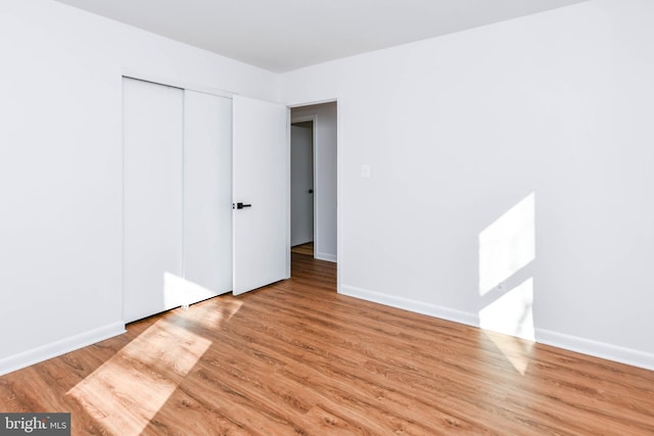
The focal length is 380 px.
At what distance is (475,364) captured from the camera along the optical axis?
8.37 feet

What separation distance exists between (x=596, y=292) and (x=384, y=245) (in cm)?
173

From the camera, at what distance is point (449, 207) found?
131 inches

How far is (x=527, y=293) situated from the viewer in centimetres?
296

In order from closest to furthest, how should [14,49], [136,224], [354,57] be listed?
[14,49] < [136,224] < [354,57]

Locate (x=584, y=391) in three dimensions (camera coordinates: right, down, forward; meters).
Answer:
(1.51, 1.02, 2.23)

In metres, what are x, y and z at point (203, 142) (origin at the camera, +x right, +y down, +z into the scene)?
(-1.20, -0.73, 3.68)

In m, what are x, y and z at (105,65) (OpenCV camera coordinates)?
(-1.68, -1.16, 2.88)

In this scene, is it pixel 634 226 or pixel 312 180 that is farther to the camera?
pixel 312 180

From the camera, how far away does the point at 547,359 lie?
2.63 meters

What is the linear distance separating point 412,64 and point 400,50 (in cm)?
19

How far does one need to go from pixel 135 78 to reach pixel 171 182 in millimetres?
903

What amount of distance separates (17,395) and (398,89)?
141 inches

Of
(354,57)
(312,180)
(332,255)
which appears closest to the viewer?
(354,57)

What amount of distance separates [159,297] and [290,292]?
1.31 m

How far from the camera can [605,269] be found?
266 centimetres

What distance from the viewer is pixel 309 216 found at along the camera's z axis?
7113 mm

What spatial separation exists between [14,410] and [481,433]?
2407mm

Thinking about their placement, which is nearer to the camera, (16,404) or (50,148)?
(16,404)

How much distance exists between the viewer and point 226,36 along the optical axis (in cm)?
328

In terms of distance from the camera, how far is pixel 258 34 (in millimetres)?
3232

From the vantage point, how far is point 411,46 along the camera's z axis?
3.45 metres

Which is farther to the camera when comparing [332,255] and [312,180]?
[312,180]
